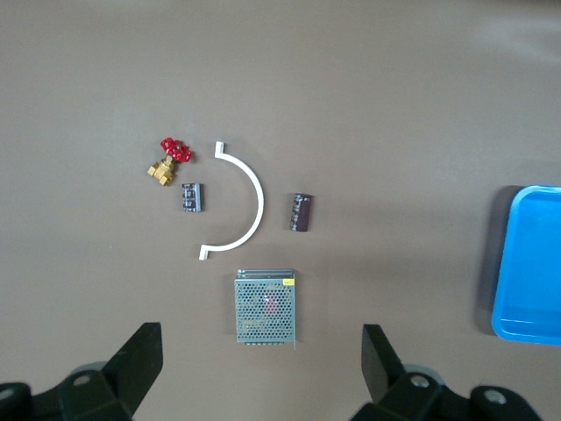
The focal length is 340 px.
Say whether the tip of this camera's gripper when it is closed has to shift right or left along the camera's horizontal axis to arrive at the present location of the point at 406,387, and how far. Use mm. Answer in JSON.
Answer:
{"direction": "right", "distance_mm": 48}

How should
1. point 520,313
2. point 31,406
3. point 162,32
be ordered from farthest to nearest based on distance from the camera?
point 520,313 → point 162,32 → point 31,406

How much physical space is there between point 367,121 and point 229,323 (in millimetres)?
423

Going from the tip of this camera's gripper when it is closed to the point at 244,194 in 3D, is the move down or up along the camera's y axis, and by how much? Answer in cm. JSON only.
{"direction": "up", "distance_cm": 9.6}

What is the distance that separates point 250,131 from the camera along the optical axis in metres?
0.567

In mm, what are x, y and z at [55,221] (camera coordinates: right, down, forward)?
(-398, 13, 588)

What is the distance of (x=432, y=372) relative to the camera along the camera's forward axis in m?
0.609

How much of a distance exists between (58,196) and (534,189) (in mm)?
795

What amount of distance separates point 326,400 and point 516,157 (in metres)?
0.539

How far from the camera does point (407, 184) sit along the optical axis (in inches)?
22.57

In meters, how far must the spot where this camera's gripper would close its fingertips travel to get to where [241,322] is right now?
0.423

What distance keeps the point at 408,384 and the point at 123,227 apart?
1.899ft

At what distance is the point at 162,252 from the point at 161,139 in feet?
0.632

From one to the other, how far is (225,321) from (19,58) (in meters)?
0.561

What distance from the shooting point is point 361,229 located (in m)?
0.583

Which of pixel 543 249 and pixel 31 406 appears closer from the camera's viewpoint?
pixel 31 406

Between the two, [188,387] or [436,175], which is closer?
[436,175]

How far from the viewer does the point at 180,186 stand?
1.899 feet

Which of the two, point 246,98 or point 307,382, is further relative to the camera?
point 307,382

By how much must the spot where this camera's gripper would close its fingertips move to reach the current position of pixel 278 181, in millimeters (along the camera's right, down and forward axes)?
(2, -118, 412)

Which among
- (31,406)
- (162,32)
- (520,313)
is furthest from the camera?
(520,313)

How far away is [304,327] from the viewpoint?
0.603 meters

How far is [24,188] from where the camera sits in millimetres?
582

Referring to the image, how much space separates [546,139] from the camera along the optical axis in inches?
22.13

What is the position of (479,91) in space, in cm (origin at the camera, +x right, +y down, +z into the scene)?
(32.4, -20.2, 55.5)

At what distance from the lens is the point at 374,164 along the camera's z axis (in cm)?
57.1

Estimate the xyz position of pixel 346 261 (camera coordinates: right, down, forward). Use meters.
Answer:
(0.110, 0.082, 0.589)
